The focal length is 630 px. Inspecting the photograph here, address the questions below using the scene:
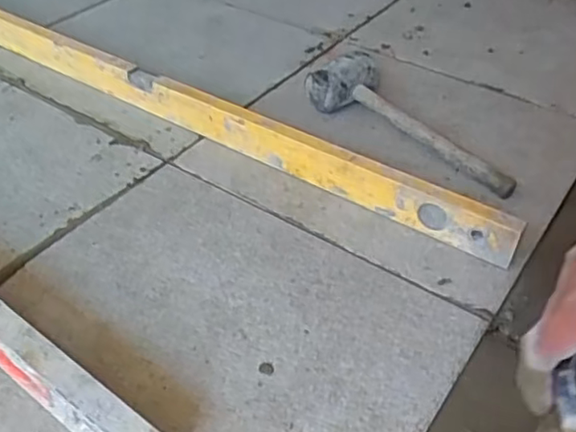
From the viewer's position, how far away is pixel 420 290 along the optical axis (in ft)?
1.980

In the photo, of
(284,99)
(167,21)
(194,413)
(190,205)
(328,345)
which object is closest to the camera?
(194,413)

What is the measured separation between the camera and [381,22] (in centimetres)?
102.3

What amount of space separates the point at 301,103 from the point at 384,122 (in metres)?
0.116

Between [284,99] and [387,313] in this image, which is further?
[284,99]

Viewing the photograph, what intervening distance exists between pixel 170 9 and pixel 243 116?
441mm

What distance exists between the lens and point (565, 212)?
70.2cm

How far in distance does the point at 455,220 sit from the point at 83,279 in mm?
370

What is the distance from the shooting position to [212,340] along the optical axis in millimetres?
554

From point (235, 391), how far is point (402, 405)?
13.5 cm

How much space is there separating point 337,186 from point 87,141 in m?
0.315

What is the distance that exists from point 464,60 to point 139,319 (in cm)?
64.3

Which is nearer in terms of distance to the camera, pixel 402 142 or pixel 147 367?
pixel 147 367

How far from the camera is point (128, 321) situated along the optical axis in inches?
22.26

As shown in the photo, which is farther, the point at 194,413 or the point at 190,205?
the point at 190,205

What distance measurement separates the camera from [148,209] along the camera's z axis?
0.680 metres

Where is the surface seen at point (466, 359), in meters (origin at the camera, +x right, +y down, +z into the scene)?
(0.151, 0.122, 0.545)

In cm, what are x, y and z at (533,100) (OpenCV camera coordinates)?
(33.3, -15.7, 87.3)

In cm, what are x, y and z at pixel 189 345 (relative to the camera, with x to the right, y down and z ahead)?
(-8.6, 11.3, 54.8)

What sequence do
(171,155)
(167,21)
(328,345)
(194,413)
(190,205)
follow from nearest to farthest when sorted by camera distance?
(194,413) < (328,345) < (190,205) < (171,155) < (167,21)

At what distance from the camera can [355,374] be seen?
0.533 m

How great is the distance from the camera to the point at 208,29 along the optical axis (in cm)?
100.0

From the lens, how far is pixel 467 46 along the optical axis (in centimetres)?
99.1
